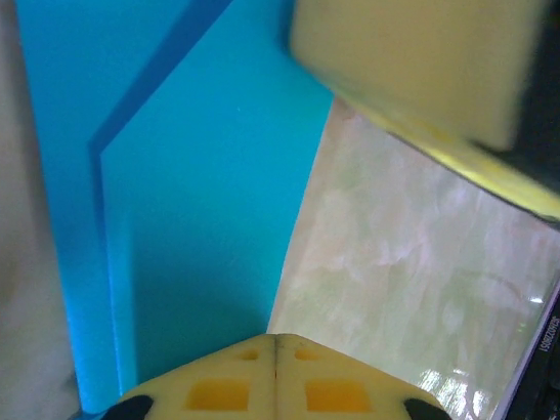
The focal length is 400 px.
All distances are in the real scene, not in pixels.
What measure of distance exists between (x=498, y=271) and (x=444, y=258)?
0.262ft

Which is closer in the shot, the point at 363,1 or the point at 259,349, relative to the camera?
the point at 363,1

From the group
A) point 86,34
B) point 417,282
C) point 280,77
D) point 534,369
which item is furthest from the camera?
point 534,369

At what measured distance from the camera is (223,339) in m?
0.082

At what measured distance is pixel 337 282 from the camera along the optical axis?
0.379 ft

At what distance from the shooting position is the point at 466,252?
18.7 cm

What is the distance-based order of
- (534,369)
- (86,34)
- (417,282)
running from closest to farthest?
(86,34)
(417,282)
(534,369)

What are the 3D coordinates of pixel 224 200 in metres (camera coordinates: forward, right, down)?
(0.074, -0.010, -0.002)

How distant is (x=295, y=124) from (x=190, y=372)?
2.00 inches

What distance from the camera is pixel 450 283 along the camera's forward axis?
0.178 m

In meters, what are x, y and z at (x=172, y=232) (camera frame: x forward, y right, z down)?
(0.069, -0.019, 0.004)

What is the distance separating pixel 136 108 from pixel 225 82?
0.053ft

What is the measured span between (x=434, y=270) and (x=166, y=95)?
0.446 feet

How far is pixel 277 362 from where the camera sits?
0.250ft

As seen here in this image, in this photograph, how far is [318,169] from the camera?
104mm

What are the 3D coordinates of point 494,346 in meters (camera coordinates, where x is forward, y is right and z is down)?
(0.242, 0.128, 0.082)

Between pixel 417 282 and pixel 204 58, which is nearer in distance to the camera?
pixel 204 58

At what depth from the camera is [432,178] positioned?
0.499ft

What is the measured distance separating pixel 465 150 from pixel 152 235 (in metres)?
0.051

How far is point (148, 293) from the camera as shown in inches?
2.70

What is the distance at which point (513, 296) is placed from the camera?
0.258m

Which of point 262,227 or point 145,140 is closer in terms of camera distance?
point 145,140

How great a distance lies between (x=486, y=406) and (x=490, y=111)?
253 mm
